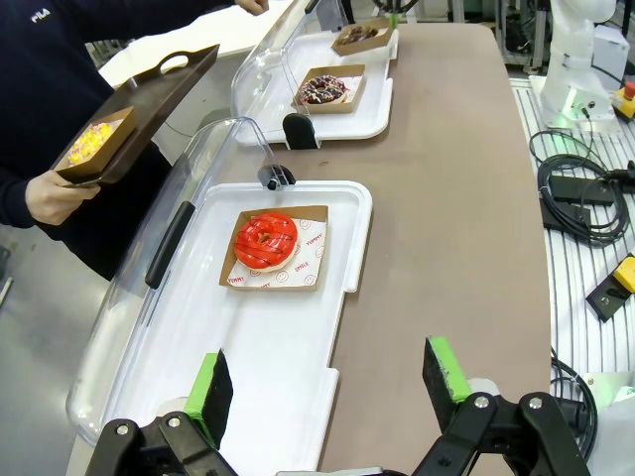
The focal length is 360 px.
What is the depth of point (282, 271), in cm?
48.7
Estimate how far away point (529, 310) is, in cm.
38.9
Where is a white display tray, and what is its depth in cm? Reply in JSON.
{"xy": [274, 334], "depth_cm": 45.1}
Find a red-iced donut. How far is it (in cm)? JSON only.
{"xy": [265, 242], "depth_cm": 49.9}
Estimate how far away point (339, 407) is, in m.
0.39
